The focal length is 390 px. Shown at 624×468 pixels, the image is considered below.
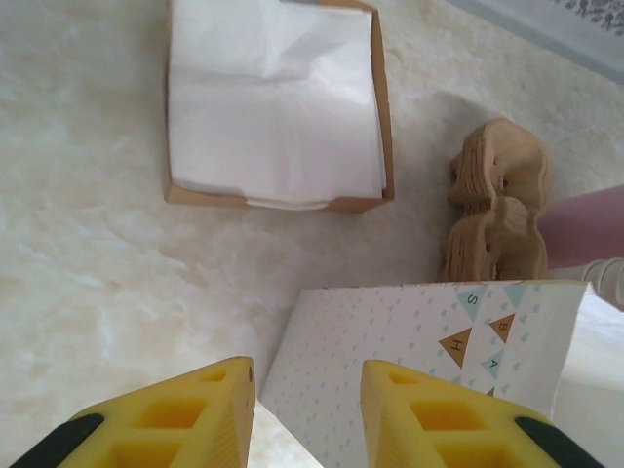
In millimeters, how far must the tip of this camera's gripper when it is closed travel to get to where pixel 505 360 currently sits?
93

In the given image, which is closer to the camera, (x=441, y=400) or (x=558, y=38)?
(x=441, y=400)

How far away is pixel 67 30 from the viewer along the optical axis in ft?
1.087

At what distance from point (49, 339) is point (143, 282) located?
0.261 ft

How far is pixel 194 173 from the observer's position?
31.1 cm

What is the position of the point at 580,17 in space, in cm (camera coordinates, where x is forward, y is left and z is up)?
(58.5, -42.4, 33.9)

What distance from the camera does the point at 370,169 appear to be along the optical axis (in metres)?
0.374

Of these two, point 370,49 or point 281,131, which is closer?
point 281,131

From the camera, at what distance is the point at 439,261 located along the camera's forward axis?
0.449 meters

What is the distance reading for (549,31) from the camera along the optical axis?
2.002ft

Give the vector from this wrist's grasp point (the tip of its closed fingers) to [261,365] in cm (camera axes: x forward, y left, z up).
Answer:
(25.8, 4.1, -8.3)

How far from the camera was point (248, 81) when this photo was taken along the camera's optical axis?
343 millimetres

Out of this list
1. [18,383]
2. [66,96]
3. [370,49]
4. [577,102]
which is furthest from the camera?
[577,102]

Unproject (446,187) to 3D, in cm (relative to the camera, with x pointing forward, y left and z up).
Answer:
(47.1, -17.3, 6.1)

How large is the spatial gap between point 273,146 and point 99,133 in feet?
0.492

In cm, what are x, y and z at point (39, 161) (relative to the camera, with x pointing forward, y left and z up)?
(30.8, 21.6, 6.2)

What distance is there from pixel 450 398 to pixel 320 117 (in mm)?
323

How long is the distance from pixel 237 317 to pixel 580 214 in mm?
408

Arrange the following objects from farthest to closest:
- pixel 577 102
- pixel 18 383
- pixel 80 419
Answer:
pixel 577 102 → pixel 18 383 → pixel 80 419

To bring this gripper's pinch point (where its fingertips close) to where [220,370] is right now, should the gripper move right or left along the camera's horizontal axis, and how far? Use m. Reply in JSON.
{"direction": "left", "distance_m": 0.019}

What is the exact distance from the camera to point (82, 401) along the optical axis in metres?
0.294

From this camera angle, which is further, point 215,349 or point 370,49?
point 370,49

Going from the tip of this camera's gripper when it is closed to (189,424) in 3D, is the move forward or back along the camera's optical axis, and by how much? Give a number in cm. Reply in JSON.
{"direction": "back", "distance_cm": 2.2}

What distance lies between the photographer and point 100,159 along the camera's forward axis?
1.069 ft

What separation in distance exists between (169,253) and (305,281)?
13.1cm

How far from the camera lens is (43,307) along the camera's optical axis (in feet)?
0.964

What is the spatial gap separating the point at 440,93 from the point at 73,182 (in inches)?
16.95
